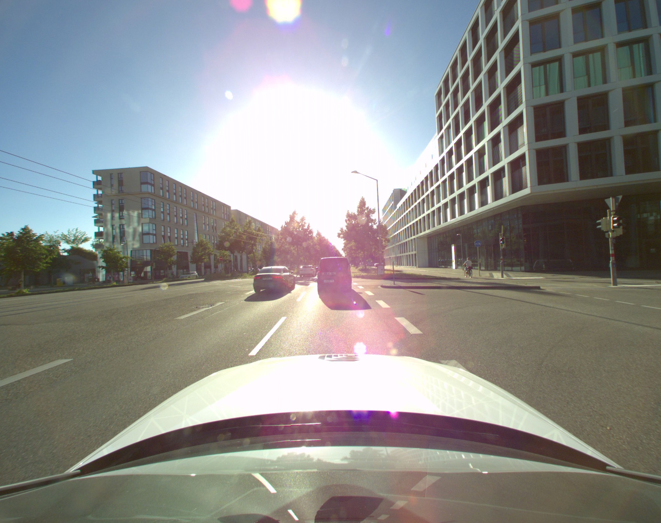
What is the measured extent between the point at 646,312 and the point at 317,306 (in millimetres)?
9021

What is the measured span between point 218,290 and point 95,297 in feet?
20.4

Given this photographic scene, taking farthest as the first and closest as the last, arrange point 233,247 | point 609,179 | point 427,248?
1. point 427,248
2. point 233,247
3. point 609,179

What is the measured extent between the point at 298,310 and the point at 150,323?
4129 millimetres

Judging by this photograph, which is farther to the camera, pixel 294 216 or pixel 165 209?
pixel 165 209

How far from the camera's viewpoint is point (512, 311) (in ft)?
22.7

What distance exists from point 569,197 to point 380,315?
82.4 ft

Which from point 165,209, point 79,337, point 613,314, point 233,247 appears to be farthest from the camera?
point 165,209

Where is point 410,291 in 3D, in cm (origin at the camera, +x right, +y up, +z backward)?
(361, -147, -1178)

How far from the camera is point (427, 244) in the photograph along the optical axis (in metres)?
53.5

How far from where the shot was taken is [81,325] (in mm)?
6846

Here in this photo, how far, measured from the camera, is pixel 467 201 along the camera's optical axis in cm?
3026

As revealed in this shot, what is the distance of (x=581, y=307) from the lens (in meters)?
7.36

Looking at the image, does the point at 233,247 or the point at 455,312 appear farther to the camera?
the point at 233,247

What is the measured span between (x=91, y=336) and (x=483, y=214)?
117 feet

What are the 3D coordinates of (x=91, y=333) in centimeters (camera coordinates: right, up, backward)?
(-582, -172, -590)

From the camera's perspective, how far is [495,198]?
81.3 ft

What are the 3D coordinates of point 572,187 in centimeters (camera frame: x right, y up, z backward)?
(1818, 547, -1899)

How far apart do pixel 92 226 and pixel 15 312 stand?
64.4 m

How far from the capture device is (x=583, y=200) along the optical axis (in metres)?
22.7

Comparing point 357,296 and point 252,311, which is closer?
point 252,311

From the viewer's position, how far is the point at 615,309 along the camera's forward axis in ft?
22.6

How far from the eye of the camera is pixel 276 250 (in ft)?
201
